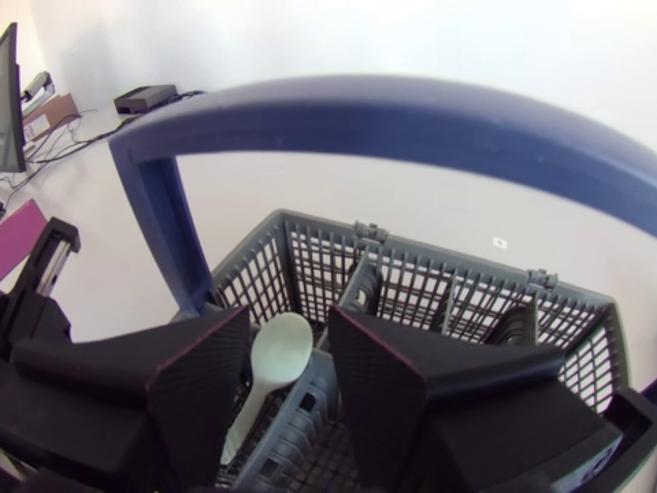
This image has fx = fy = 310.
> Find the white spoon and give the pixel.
[277, 359]
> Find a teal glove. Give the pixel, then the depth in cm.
No teal glove in view.
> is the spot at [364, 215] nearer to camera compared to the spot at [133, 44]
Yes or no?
Yes.
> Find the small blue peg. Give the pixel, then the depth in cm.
Can't see any small blue peg.
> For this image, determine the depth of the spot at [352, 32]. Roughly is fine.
49 cm.
